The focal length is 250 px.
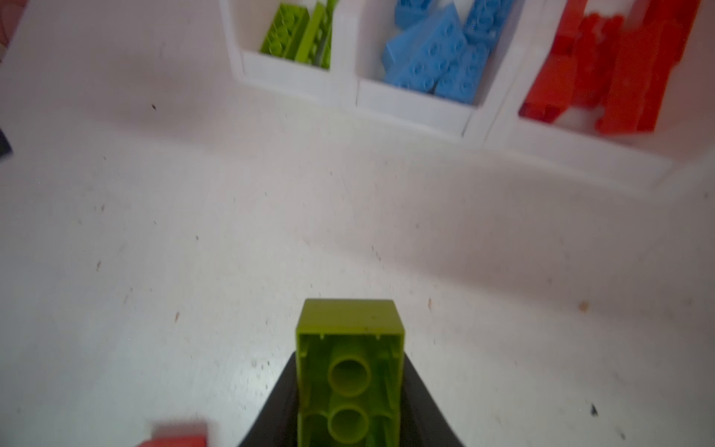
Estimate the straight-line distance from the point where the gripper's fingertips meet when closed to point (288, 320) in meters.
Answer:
0.15

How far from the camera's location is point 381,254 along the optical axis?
0.22 m

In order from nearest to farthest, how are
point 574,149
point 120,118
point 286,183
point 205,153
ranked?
point 574,149 → point 286,183 → point 205,153 → point 120,118

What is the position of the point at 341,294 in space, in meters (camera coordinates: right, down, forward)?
(-0.003, 0.061, 0.225)

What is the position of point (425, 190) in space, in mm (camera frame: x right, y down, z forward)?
(73, -26, 226)

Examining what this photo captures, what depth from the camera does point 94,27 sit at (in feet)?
1.19

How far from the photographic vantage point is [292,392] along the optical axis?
0.07 metres

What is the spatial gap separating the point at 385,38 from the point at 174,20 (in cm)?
29.1

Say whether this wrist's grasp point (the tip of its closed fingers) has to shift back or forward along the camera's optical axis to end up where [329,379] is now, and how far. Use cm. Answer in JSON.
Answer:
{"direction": "back", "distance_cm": 2.4}

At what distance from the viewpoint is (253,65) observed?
0.785ft

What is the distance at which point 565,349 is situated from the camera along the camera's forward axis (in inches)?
7.28

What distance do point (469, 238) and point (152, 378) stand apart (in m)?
0.33

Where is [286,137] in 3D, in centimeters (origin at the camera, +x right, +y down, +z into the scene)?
(-6.1, -8.3, 26.5)

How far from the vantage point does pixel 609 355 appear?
0.18 m

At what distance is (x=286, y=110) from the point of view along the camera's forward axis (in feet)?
0.89

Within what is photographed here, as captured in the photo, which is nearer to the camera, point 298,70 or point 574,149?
point 574,149

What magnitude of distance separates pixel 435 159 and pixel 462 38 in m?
0.09

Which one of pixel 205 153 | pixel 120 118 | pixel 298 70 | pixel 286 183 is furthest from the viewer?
pixel 120 118

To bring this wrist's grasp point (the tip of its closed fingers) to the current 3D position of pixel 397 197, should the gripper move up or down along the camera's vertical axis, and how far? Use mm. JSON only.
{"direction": "up", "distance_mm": 71}

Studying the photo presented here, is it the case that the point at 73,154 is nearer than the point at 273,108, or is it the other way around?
the point at 273,108

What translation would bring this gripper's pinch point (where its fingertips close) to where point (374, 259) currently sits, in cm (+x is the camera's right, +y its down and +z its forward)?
(2.8, -1.9, 13.0)

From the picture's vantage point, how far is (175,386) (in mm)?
242

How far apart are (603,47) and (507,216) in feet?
0.45

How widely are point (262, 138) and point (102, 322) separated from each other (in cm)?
25.5

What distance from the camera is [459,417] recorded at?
0.626ft

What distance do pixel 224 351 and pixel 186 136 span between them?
226 millimetres

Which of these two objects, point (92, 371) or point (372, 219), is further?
point (92, 371)
